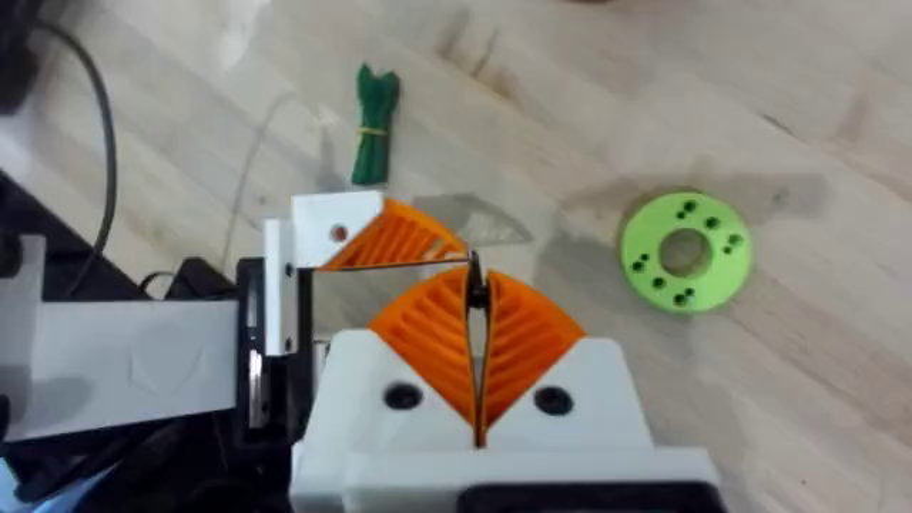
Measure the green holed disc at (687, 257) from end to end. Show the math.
Real size ≈ 8.8 cm
Edges: (687, 193), (687, 312)
Size in the image = 312 - 193 = 119 px
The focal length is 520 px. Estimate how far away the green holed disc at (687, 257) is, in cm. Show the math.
Depth = focal length * real size / size in the image = 520 * 8.8 / 119 = 38.5 cm
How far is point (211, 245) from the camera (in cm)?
51.5
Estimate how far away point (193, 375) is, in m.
0.255
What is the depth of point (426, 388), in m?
0.117
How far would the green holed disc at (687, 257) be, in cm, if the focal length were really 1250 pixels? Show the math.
Depth = focal length * real size / size in the image = 1250 * 8.8 / 119 = 92.4 cm
